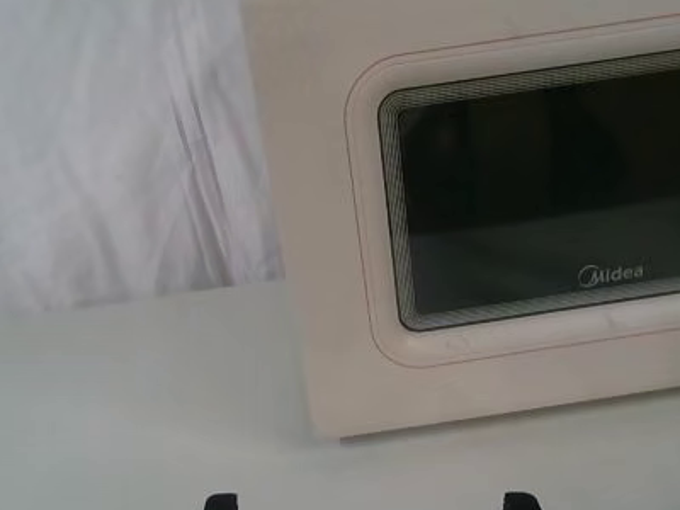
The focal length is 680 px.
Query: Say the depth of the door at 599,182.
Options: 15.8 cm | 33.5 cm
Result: 33.5 cm
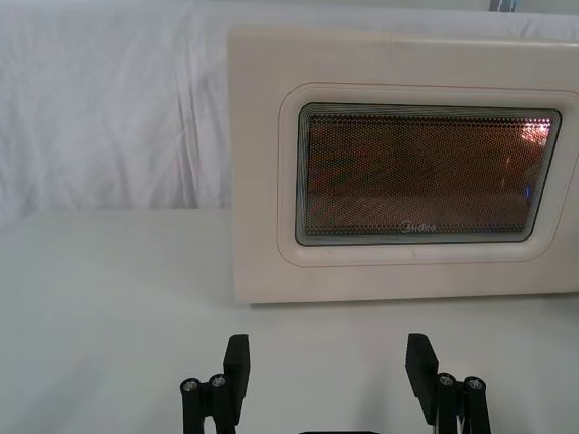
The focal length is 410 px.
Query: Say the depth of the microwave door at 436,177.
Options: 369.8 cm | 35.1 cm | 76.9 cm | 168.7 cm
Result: 35.1 cm
